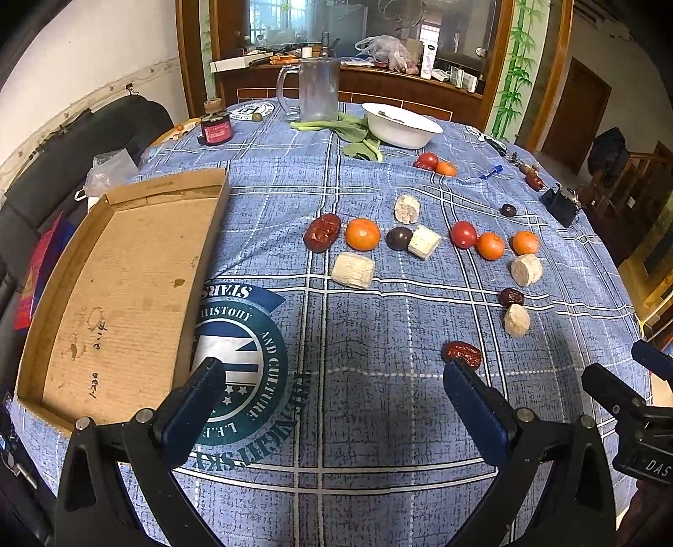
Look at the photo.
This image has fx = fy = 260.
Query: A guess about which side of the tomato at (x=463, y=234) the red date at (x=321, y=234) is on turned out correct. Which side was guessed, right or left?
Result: Left.
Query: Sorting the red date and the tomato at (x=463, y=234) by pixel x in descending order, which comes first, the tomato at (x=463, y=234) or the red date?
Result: The tomato.
